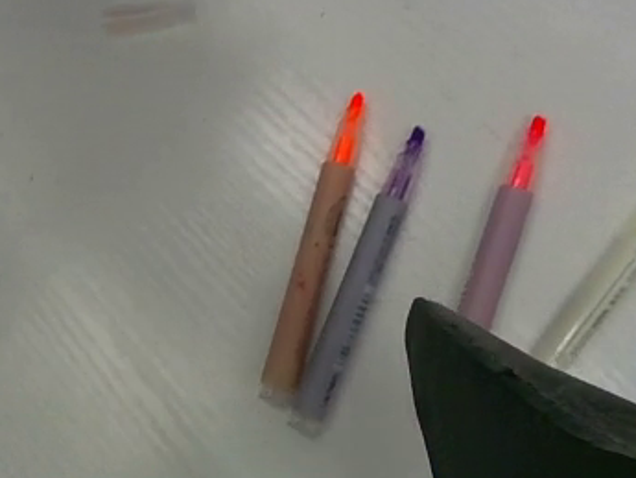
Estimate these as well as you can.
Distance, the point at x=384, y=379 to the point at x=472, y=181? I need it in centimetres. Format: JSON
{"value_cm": 6.9}

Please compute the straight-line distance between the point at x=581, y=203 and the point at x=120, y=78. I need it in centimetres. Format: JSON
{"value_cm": 16.2}

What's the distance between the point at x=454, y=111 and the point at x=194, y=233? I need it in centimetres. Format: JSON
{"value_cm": 9.6}

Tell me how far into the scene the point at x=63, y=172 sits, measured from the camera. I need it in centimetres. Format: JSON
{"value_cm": 25.8}

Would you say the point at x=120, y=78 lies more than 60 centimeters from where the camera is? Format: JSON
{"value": false}

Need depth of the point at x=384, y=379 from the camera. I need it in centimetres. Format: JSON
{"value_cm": 23.7}

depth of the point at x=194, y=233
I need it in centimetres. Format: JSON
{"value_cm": 25.0}

